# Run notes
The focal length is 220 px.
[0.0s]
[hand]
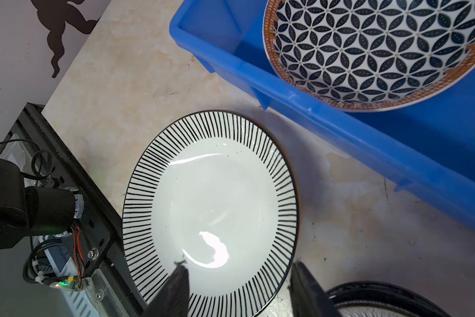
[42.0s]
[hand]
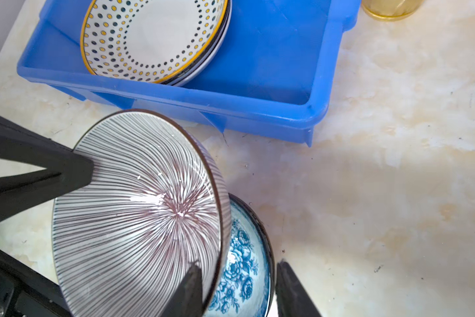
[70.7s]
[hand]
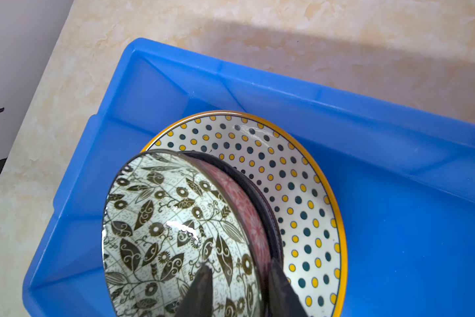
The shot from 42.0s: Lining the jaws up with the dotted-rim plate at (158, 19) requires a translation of 10.8 cm to the left and 9.9 cm up.
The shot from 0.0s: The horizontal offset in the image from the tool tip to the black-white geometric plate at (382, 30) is 15.5 cm to the right.
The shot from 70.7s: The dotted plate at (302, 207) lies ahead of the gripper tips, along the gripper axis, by 8.0 cm.
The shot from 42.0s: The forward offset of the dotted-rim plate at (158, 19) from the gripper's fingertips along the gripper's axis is 29.1 cm.
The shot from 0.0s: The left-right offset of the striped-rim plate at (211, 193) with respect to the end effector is 3.0 cm to the left.
